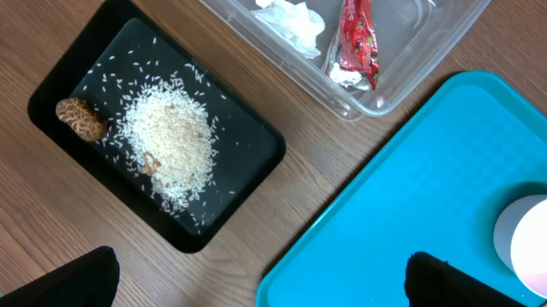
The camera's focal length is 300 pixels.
the teal tray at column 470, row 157 L-R distance from jaws: right 256 mm
the teal tray forward separation from fingertips along the tool axis: 264 mm
